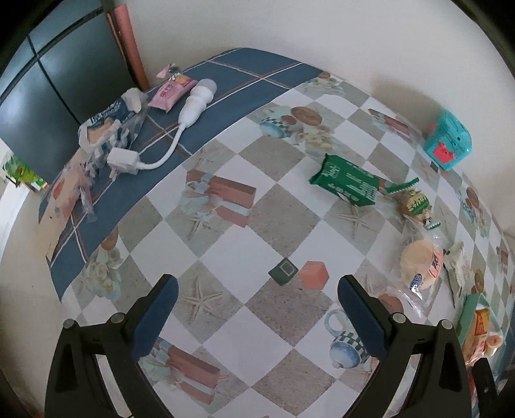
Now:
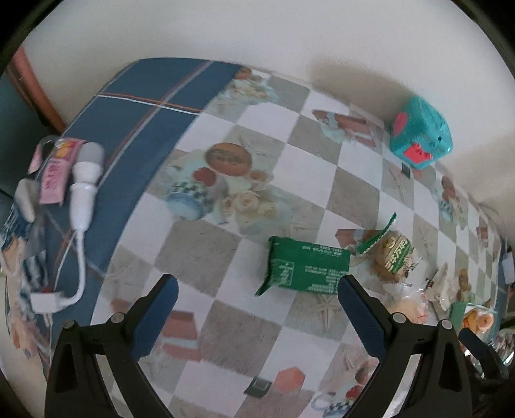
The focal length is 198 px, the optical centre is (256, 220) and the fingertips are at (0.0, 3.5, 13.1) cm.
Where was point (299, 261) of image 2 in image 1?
[343, 168]
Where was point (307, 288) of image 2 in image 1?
[346, 185]
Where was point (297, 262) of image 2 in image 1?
[341, 168]
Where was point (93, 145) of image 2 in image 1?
[212, 82]
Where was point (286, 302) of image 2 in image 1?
[328, 202]
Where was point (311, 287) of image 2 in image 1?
[348, 185]
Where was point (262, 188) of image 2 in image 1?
[326, 135]
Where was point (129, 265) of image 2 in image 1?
[217, 150]
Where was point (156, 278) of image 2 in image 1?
[237, 161]
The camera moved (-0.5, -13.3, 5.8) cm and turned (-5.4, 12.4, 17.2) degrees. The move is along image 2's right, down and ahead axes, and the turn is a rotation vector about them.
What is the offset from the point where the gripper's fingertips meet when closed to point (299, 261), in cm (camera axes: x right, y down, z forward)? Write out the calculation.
In image 1: (343, 168)
Lens distortion: too large to triangulate
Estimated depth ≈ 15.7 cm
Right of the camera = (x - centre x) · depth / focal length = (299 - 256) · 15.7 / 198 = 3.4 cm
Down from the camera = (y - centre y) · depth / focal length = (261 - 220) · 15.7 / 198 = 3.3 cm
From the fingertips = (right, down, depth) - fingertips = (3.4, 3.3, 15.7) - (0.0, 3.5, 13.1) = (3.4, -0.2, 2.6) cm
Is that point where the fingertips would close? no
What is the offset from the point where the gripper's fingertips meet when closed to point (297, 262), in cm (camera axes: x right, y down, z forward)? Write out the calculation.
In image 1: (341, 168)
Lens distortion: too large to triangulate
Estimated depth ≈ 15.6 cm
Right of the camera = (x - centre x) · depth / focal length = (297 - 256) · 15.6 / 198 = 3.2 cm
Down from the camera = (y - centre y) · depth / focal length = (262 - 220) · 15.6 / 198 = 3.3 cm
From the fingertips = (right, down, depth) - fingertips = (3.2, 3.3, 15.6) - (0.0, 3.5, 13.1) = (3.2, -0.2, 2.5) cm
Is that point where the fingertips would close? no
